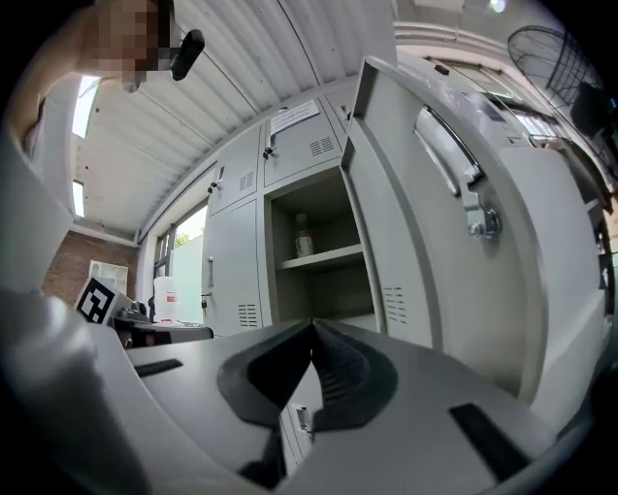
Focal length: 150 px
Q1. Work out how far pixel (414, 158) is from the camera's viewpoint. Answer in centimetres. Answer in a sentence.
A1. That's 12.8 centimetres.

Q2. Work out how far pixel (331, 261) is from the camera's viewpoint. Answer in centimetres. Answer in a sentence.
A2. That's 41.4 centimetres.

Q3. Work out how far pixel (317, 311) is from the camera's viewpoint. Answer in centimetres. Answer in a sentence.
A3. That's 69.0 centimetres.

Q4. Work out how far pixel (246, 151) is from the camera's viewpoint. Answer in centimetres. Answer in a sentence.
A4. That's 54.4 centimetres.

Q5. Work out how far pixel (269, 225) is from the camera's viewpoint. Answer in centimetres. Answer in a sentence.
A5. That's 42.0 centimetres.

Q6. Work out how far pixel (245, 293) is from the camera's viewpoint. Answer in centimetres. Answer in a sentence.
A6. That's 38.1 centimetres.

